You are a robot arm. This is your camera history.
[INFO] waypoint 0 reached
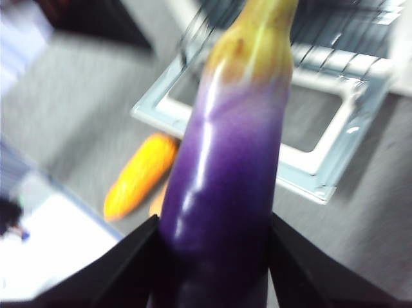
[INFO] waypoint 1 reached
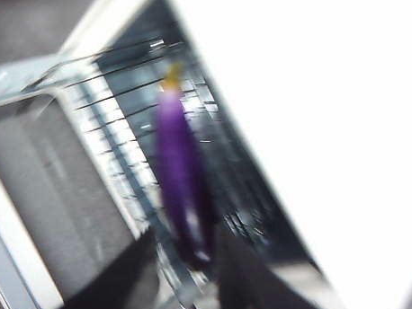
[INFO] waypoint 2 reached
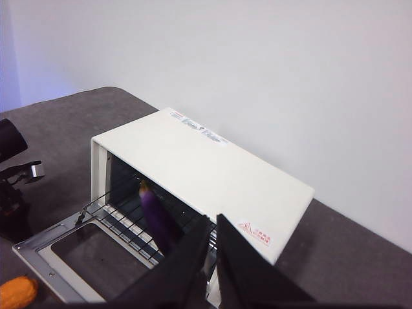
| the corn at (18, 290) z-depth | 17 inches |
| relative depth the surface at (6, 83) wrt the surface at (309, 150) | 20 inches |
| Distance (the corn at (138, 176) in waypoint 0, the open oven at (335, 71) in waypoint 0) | 11 inches |
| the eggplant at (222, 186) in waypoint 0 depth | 4 inches |
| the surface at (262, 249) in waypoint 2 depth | 16 inches |
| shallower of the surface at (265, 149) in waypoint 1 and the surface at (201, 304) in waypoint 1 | the surface at (265, 149) in waypoint 1 |
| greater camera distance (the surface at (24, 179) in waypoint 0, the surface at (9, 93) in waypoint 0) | the surface at (9, 93) in waypoint 0 |
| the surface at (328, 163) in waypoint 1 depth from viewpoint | 14 inches |
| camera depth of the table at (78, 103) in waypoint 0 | 22 inches |
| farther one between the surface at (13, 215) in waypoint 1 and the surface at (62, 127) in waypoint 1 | the surface at (62, 127) in waypoint 1 |
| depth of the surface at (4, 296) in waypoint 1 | 12 inches |
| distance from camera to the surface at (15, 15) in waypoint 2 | 50 inches |
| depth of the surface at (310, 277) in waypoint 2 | 25 inches |
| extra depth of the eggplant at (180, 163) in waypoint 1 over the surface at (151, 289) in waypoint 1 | 10 inches |
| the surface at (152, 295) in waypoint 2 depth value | 3 inches |
